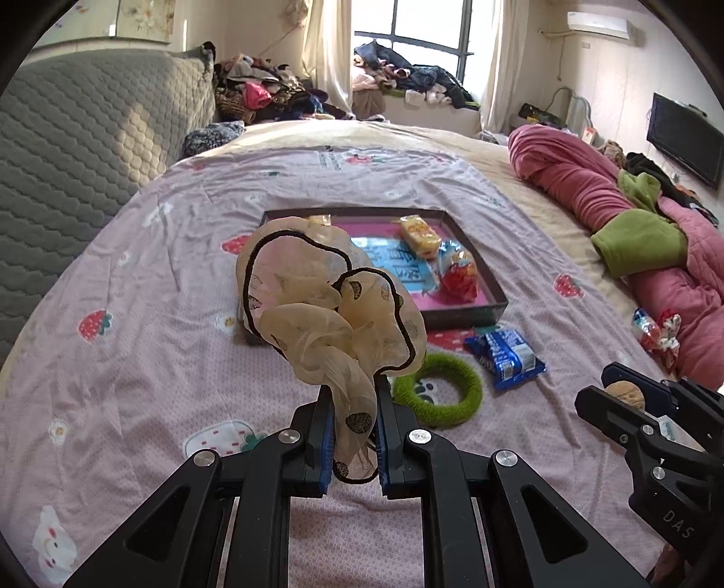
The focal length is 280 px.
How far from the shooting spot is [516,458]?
64 millimetres

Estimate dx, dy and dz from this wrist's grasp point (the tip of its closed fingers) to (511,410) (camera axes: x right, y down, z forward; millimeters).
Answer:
(146, 60, 94)

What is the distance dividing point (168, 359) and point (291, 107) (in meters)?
1.804

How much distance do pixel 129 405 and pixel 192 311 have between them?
137mm

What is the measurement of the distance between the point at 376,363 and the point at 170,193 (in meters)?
0.672

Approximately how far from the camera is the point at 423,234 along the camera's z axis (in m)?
0.389

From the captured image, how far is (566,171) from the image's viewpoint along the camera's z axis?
2.001ft

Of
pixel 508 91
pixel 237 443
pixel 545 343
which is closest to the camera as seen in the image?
pixel 237 443

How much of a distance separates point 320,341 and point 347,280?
0.089ft

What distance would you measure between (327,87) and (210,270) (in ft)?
7.463

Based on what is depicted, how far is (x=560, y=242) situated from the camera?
50.3 cm

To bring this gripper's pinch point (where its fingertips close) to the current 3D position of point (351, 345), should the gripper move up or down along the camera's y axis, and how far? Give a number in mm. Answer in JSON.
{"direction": "up", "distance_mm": 21}

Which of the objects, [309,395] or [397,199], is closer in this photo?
[309,395]

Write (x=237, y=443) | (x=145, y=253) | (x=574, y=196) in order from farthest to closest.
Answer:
(x=574, y=196) > (x=145, y=253) > (x=237, y=443)

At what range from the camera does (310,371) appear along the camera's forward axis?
9.6 cm

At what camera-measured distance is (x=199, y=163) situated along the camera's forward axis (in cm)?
64.2

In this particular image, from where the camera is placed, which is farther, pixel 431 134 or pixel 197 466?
pixel 431 134

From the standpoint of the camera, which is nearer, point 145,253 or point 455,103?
point 145,253

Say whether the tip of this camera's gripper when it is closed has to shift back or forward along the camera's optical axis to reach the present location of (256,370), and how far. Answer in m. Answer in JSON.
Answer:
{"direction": "forward", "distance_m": 0.121}

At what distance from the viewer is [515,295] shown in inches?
13.82

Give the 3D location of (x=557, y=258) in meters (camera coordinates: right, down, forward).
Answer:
(0.392, -0.101, 0.439)

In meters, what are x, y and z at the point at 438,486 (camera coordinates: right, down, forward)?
(0.020, 0.045, 0.058)

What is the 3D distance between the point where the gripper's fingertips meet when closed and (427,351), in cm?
16.8

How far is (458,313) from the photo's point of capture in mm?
294

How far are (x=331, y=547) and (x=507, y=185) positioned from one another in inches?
37.07

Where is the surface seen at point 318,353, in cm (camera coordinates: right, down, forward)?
(-1.4, 1.5, 9.7)

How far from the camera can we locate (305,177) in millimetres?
565
